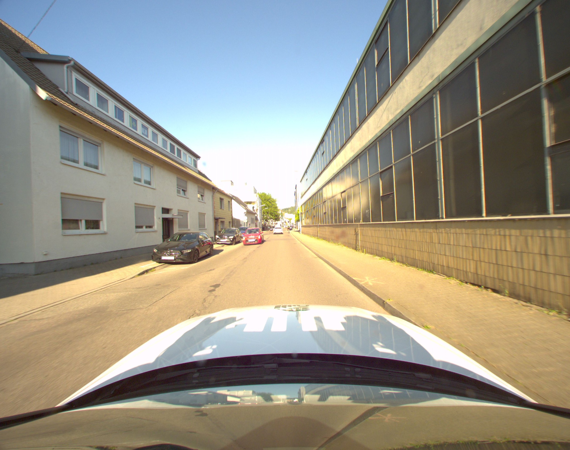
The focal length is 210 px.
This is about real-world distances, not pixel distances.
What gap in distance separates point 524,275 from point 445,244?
1594 millimetres

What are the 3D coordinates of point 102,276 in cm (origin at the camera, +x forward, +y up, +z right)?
(720, -175, -631)

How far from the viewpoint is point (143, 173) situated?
13276 millimetres

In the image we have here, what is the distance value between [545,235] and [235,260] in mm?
9181

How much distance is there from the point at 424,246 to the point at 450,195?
1413 millimetres

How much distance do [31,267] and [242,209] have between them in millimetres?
34792

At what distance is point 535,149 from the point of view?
325 centimetres

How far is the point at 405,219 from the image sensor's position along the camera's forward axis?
661cm

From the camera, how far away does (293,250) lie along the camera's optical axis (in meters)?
13.2

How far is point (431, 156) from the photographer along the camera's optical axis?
5410 mm

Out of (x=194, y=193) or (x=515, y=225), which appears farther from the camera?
(x=194, y=193)

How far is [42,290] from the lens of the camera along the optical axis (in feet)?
18.3

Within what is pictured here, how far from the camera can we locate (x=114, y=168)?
10.8m

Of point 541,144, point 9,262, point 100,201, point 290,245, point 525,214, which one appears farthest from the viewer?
point 290,245

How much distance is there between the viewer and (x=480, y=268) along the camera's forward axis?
410 cm

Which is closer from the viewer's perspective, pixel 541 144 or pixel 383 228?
pixel 541 144

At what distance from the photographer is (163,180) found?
1495 centimetres

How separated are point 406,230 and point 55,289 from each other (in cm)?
995

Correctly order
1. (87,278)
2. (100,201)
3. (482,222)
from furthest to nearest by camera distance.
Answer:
1. (100,201)
2. (87,278)
3. (482,222)

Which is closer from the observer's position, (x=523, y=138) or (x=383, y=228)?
(x=523, y=138)

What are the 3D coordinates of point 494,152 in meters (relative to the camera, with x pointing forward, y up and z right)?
(3.82, 1.26, 3.68)

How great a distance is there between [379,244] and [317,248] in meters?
5.00

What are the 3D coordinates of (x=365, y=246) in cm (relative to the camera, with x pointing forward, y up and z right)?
(950, -98, 340)
